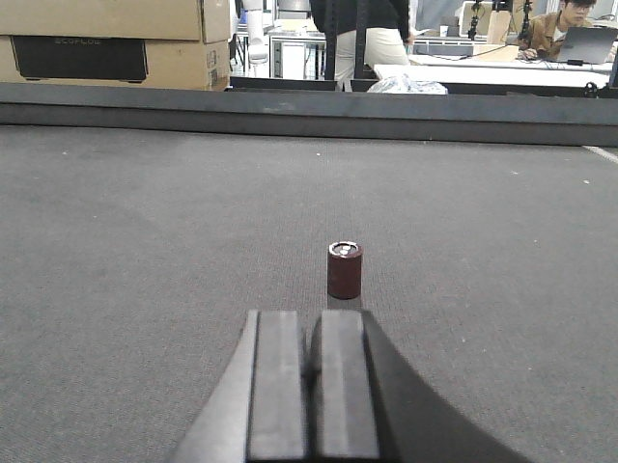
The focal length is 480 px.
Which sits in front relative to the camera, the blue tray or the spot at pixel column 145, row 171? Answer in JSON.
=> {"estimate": null}
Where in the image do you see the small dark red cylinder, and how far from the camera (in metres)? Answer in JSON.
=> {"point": [345, 269], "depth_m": 0.389}
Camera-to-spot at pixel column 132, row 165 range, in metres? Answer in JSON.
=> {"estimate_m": 0.713}
